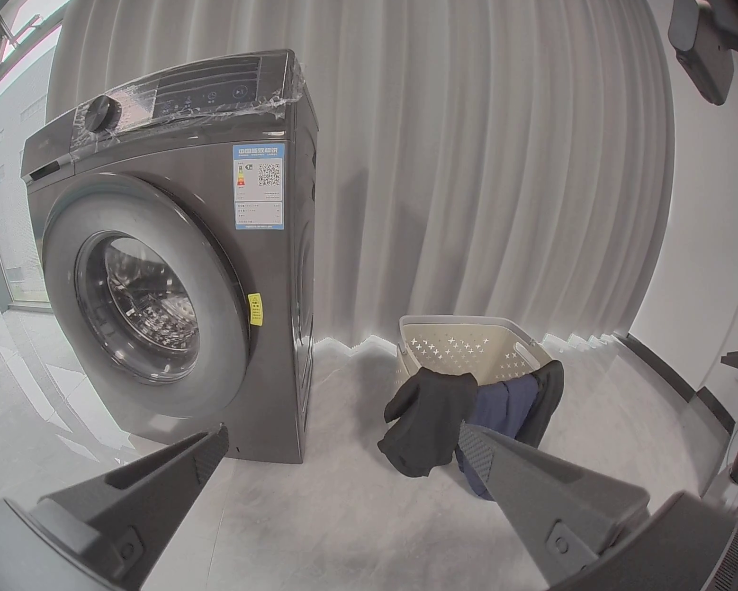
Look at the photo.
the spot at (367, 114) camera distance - 690 mm
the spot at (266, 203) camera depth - 290 mm
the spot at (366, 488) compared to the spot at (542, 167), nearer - the spot at (366, 488)
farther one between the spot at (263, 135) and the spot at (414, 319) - the spot at (414, 319)
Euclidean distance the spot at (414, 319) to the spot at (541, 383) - 349 mm
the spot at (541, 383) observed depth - 471 mm
